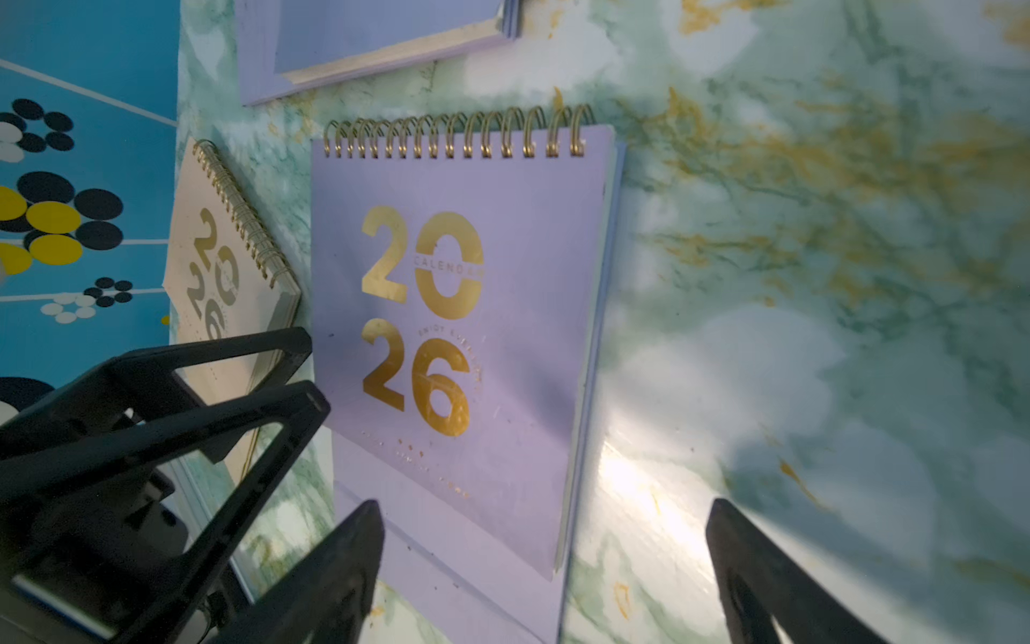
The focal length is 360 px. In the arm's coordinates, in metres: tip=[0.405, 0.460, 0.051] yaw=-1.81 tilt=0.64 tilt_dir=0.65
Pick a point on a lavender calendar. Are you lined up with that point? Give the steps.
Lavender calendar: at (459, 249)
Spot straight below the gripper: (585, 465)
Gap right in the image ≈ -0.048 m
Gap up in the image ≈ 0.071 m
Image right, in the arm's axes = (cos(yaw), sin(yaw)) = (cos(-1.81), sin(-1.81)) = (-0.237, -0.972)
Image up, in the arm's axes = (-sin(yaw), cos(yaw)) = (0.972, -0.237)
Move = gap right × image right + gap up × image up = -0.048 × (-0.237, -0.972) + 0.071 × (0.972, -0.237) = (0.080, 0.030) m
Goal = tip + move = (0.405, 0.460) + (0.080, 0.030) = (0.485, 0.490) m
Length of the move = √(0.080² + 0.030²) = 0.085 m
Lined up (within 0.02 m)? 0.085 ≥ 0.02, so no
